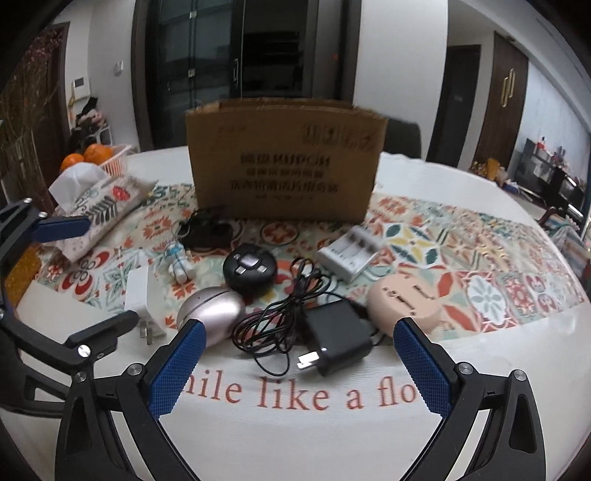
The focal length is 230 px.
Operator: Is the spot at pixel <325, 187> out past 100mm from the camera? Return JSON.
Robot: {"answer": true}
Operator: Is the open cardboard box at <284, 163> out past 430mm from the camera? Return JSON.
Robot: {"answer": false}
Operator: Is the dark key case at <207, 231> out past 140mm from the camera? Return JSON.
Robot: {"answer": true}
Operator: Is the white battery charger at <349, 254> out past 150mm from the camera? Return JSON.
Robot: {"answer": true}
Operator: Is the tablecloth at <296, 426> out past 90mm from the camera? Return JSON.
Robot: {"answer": true}
